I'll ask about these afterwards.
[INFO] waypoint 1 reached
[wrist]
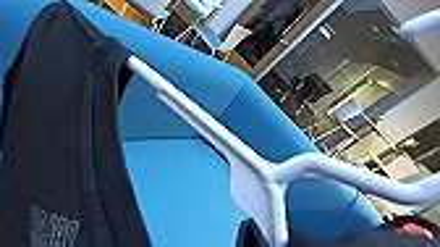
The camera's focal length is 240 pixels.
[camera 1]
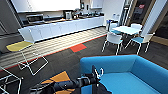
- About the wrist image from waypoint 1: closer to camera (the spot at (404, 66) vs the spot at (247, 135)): spot at (247, 135)
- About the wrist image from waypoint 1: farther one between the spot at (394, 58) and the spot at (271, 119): spot at (394, 58)
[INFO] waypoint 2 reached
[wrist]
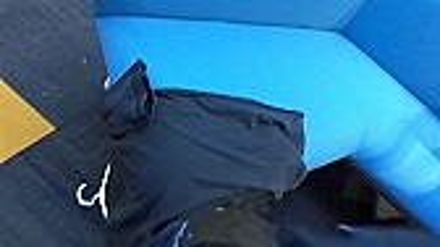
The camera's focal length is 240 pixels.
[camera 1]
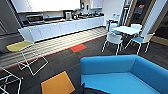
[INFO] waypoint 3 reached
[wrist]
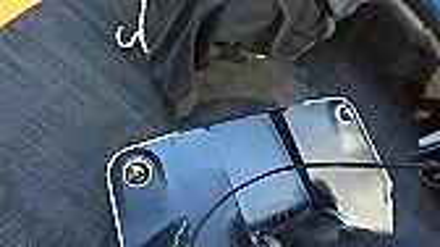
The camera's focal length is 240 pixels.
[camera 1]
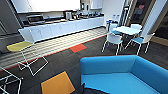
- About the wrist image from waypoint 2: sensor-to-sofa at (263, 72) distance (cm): 69
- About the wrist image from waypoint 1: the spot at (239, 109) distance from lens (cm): 103
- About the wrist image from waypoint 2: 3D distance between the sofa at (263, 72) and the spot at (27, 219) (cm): 80
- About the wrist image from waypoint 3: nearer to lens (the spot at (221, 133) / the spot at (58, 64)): spot at (221, 133)
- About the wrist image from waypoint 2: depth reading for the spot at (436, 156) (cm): 83
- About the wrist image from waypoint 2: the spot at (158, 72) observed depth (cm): 54
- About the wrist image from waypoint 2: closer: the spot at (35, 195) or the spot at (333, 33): spot at (35, 195)
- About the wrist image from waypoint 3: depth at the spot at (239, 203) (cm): 51
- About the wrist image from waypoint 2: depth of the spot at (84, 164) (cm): 79
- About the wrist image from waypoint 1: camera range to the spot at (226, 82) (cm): 90
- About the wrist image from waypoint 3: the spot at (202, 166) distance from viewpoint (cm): 49
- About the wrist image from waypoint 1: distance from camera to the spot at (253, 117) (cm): 102
